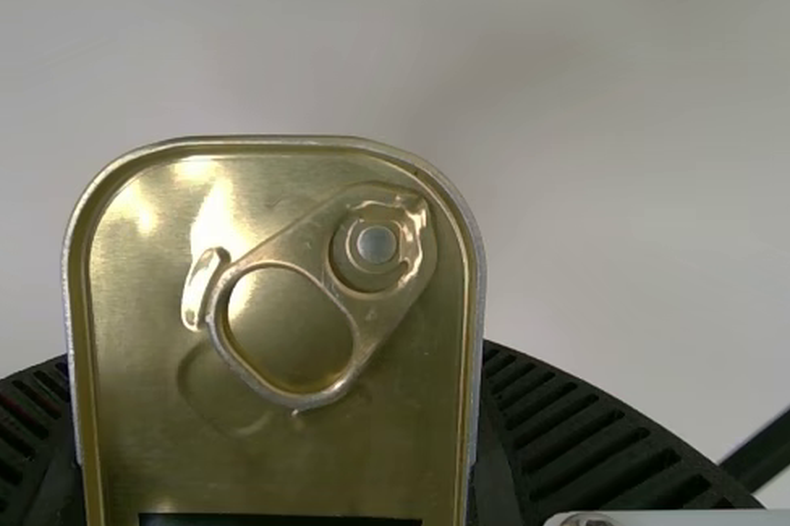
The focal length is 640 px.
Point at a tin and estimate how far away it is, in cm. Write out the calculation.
Location: (277, 460)
Edge pixels: (76, 419), (476, 419)
Size in the image = 476 - 76 = 400 px
True size ≈ 5.3 cm
Depth = focal length * true size / size in the image = 640 * 5.3 / 400 = 8.5 cm
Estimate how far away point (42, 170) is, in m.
0.233
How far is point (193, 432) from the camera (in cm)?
8.6
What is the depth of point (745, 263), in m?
0.229
